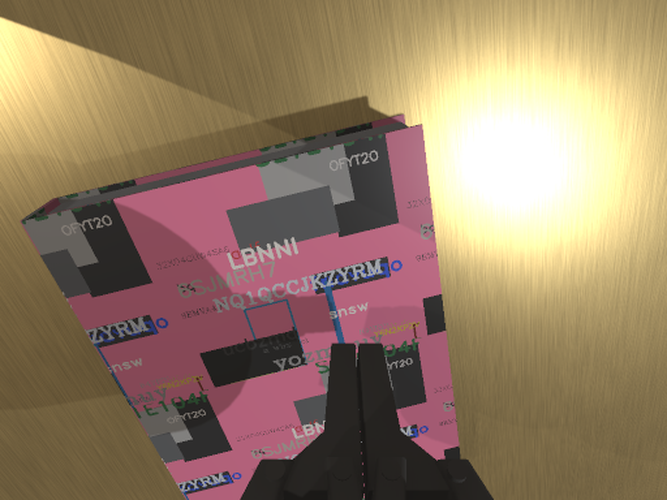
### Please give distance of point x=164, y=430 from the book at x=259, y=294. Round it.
7 cm

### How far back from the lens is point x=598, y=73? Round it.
14 cm

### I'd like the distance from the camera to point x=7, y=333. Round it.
16 cm

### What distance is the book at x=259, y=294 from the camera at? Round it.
14 cm

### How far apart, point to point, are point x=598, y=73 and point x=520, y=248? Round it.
7 cm

